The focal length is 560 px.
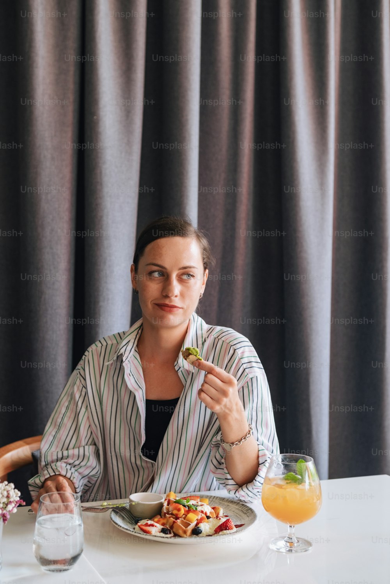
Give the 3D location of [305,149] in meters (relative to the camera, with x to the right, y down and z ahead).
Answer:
(0.44, -0.56, 2.21)

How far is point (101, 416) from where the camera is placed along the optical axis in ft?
4.71

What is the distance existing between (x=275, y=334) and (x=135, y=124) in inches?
39.4

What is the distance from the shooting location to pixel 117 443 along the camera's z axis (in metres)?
1.43

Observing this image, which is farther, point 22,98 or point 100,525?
point 22,98

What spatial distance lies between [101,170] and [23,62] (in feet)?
1.45

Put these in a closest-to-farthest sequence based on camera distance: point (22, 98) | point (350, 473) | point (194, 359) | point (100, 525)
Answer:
1. point (100, 525)
2. point (194, 359)
3. point (22, 98)
4. point (350, 473)

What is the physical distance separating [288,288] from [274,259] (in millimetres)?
157

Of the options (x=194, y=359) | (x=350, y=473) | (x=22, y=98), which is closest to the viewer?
(x=194, y=359)

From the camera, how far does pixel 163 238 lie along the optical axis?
147 centimetres

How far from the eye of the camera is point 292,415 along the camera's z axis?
2223 mm

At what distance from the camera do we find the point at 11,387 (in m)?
2.05

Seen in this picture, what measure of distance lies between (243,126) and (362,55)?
652 millimetres

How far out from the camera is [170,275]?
4.72ft

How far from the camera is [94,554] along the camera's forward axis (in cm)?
95

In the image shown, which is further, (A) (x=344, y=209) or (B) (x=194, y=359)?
(A) (x=344, y=209)

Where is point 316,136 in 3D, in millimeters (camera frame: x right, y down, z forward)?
(489, -625, 2248)

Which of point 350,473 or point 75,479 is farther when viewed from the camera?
point 350,473

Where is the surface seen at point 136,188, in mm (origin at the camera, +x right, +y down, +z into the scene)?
(-215, -379, 2053)

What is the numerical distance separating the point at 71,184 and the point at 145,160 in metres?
0.33

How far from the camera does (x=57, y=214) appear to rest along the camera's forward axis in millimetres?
1951

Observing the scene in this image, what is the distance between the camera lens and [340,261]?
94.3 inches

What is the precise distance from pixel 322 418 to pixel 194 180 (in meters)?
1.06
